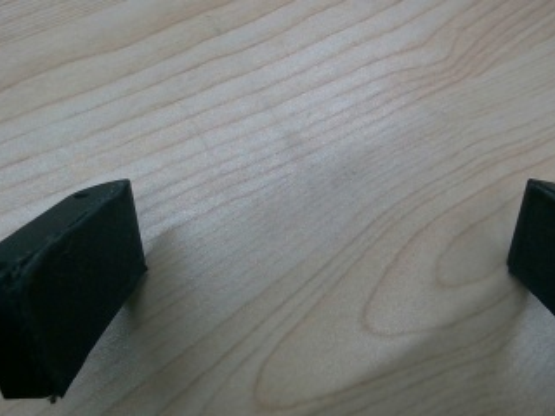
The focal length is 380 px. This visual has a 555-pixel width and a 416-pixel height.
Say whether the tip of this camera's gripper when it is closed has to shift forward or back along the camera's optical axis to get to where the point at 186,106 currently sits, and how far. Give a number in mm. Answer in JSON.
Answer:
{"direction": "forward", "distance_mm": 24}

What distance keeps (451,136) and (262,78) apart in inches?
2.70

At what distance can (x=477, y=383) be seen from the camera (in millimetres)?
98

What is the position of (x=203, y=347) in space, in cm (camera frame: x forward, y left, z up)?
(10.5, 2.0, -3.9)

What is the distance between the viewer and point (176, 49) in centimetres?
13.9

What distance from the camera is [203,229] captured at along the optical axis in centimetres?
11.7

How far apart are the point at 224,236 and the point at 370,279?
4.6cm

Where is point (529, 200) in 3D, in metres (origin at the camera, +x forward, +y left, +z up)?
(0.080, -0.056, 0.002)

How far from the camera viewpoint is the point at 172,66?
0.448 ft

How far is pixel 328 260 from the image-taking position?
112 mm

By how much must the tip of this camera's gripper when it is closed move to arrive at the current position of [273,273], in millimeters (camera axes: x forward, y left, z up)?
(5, 13, -24)

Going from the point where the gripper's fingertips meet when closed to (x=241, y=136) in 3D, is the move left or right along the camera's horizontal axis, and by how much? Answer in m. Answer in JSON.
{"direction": "left", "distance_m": 0.024}

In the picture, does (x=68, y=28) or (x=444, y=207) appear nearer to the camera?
(x=444, y=207)

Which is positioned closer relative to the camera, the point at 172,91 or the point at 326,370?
the point at 326,370

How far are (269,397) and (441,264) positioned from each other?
0.062m

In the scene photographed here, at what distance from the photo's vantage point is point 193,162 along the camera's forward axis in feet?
0.410

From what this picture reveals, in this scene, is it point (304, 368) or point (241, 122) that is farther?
point (241, 122)

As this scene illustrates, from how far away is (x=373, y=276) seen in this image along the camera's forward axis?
0.110 meters

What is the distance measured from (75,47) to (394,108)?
4.58 inches

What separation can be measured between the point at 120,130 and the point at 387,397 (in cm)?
11.6

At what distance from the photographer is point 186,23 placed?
142 millimetres

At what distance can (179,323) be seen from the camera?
108 mm

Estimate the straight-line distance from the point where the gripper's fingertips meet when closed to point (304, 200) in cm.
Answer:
1.3

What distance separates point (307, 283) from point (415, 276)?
0.032 meters

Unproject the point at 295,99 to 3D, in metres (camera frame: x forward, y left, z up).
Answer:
(0.131, -0.007, 0.038)
